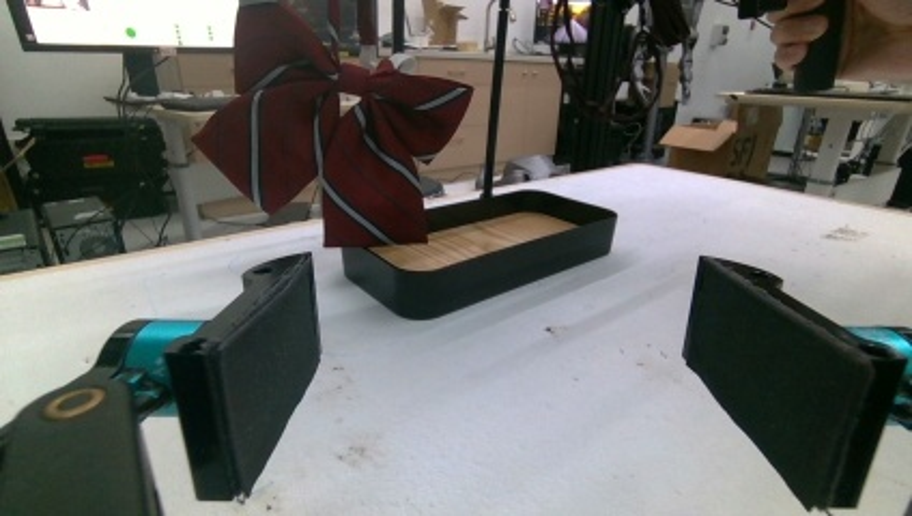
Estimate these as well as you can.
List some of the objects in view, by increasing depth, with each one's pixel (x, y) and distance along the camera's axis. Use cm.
1. red striped bow tie: [300, 115]; 25.6 cm
2. cardboard box: [7, 198]; 188.1 cm
3. cardboard box: [741, 147]; 213.3 cm
4. beige cabinet: [532, 91]; 329.9 cm

